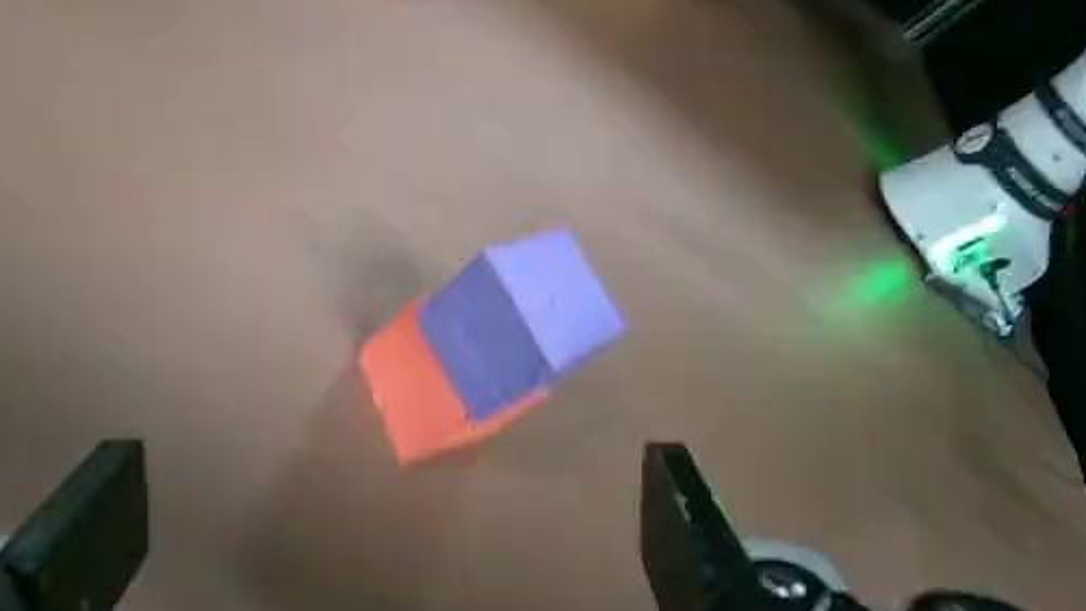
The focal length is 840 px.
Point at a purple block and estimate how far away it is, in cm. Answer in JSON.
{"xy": [525, 310], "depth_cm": 35.7}
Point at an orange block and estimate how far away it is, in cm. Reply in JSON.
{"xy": [421, 408], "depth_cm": 40.9}
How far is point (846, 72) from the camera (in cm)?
117.7
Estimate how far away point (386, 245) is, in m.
0.501
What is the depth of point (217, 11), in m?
0.534
